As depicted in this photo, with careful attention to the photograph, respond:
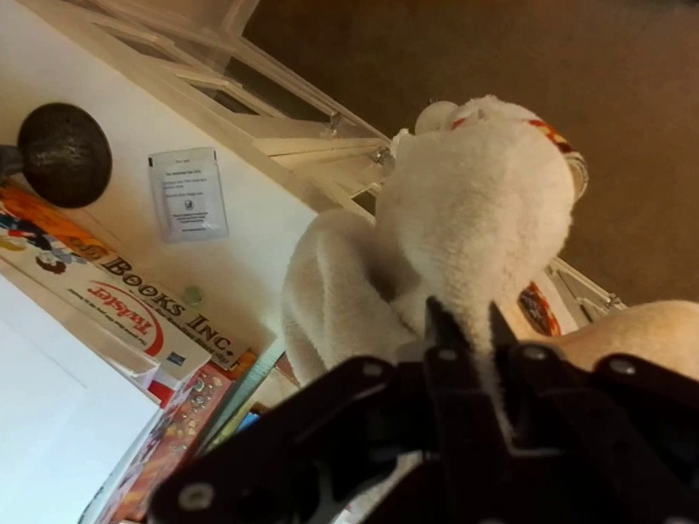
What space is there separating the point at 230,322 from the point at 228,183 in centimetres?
12.7

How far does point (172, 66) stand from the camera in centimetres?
66.8

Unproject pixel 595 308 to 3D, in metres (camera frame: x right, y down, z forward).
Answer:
(0.535, 0.102, 1.143)

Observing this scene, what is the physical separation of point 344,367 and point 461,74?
141.1 cm

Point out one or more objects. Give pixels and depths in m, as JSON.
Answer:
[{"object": "dark candlestick", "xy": [66, 154], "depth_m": 0.480}, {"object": "flat sachet", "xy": [189, 196], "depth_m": 0.474}]

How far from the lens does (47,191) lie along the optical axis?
490mm

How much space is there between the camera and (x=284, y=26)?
1.464 metres

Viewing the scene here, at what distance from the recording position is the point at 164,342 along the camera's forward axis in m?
0.428

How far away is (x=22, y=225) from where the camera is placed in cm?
44.5

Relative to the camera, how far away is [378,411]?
11.6 cm

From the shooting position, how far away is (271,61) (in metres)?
1.447

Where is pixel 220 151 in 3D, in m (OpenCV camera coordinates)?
(-0.109, -0.094, 0.458)

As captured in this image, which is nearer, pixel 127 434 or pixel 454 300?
pixel 454 300

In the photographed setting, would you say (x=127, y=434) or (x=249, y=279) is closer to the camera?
(x=127, y=434)

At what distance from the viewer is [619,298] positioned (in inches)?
55.47

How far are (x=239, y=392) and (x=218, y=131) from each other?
234 millimetres

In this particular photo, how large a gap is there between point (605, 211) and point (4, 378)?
4.559ft

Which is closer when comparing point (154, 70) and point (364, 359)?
point (364, 359)
